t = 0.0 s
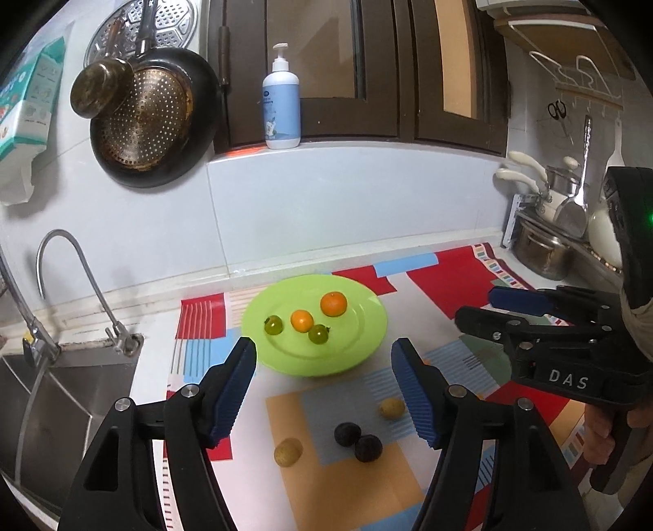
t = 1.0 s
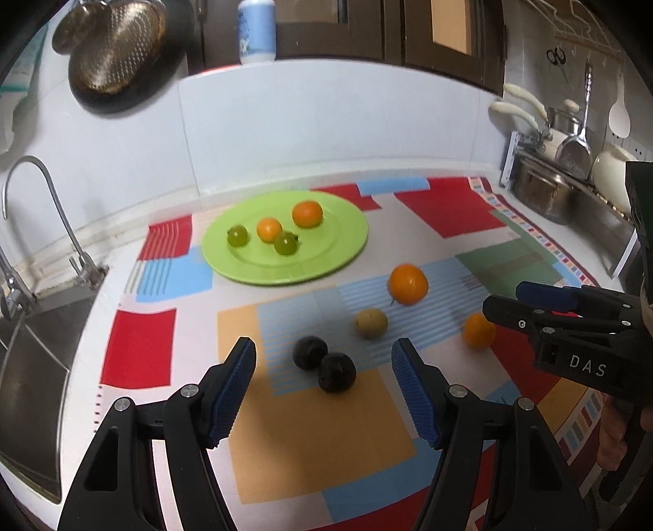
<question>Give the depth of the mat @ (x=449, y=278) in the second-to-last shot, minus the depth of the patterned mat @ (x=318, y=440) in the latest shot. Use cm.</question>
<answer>32.6 cm</answer>
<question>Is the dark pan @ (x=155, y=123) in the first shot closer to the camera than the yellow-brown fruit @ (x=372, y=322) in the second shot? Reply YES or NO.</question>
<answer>NO</answer>
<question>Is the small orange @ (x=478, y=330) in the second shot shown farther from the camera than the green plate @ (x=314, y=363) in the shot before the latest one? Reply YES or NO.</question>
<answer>NO</answer>
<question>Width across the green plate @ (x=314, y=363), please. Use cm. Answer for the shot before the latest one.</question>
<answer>21.9 cm</answer>
